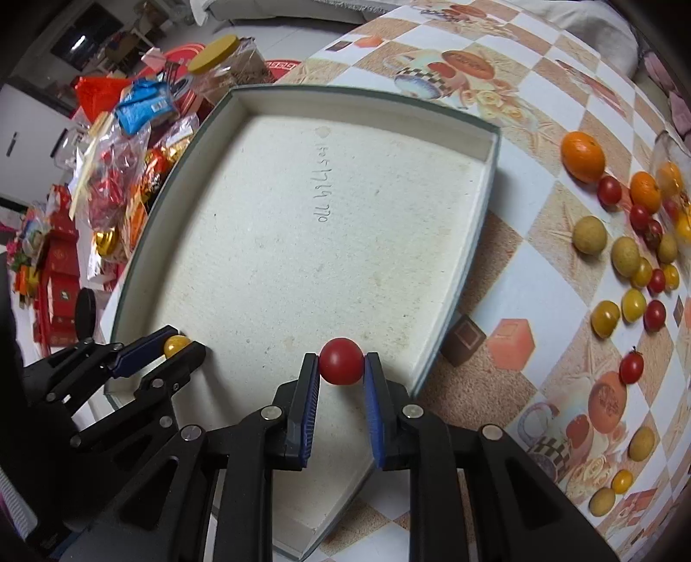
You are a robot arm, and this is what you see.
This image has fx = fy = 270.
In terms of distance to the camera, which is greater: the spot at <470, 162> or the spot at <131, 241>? The spot at <131, 241>
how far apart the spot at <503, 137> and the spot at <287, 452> Around 220 mm
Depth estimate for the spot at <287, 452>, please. Around 63 mm
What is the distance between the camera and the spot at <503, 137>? Around 140 mm
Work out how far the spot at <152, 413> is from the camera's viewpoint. Around 98 mm
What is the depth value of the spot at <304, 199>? Around 163 mm
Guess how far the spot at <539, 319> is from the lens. Around 124 mm
